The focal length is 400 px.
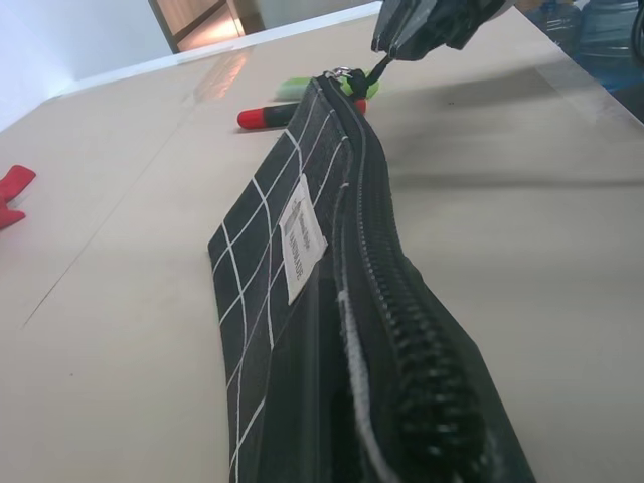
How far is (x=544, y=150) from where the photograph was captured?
248 mm

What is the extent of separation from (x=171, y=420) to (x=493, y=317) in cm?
15.2

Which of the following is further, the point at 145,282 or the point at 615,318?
the point at 145,282

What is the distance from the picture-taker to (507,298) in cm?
17.7

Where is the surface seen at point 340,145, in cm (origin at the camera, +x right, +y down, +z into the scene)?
(0.7, -3.1, 13.4)

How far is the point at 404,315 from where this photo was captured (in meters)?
0.066

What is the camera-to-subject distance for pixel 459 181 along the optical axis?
0.812 feet

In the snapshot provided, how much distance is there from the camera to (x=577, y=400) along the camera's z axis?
138mm

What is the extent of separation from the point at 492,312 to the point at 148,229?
258mm

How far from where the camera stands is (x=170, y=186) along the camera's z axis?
0.362m

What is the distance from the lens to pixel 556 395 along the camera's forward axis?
14.1cm

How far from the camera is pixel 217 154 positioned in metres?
0.384

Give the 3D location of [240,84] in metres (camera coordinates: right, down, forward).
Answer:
(-0.107, -0.207, 0.534)

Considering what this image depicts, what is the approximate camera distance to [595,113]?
264 millimetres

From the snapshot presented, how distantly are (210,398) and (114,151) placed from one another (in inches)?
15.50

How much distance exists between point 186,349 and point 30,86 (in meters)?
0.848

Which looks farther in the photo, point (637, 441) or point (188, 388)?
point (188, 388)

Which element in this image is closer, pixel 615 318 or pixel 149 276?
pixel 615 318

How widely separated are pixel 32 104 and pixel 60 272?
0.674 m

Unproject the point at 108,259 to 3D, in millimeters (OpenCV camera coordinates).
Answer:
(-160, 16, 299)

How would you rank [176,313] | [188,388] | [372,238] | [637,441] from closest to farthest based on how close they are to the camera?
[372,238], [637,441], [188,388], [176,313]

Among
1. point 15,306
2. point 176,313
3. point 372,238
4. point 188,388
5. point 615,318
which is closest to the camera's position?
point 372,238

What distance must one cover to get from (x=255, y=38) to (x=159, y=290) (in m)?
0.626
